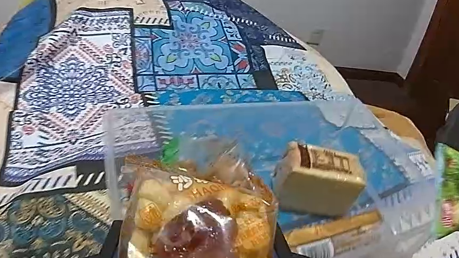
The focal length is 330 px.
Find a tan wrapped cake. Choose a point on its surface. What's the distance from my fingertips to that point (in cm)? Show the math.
Where the fingertips would meet: pixel (196, 230), depth: about 13.1 cm
Tan wrapped cake: pixel (318, 182), depth: about 25.1 cm
Ahead = object depth - fingertip depth = 25.1 - 13.1 = 12.0 cm
Right of the fingertips: about 9.9 cm
Down from the fingertips: about -0.5 cm
Distance = sqrt(ahead^2 + right^2 + down^2) = sqrt(12.0^2 + 9.9^2 + (-0.5)^2) = 15.6 cm
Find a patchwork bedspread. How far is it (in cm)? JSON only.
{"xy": [89, 78], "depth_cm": 44.6}
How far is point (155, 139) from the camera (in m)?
0.261
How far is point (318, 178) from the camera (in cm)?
24.9
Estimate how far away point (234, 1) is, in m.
0.651
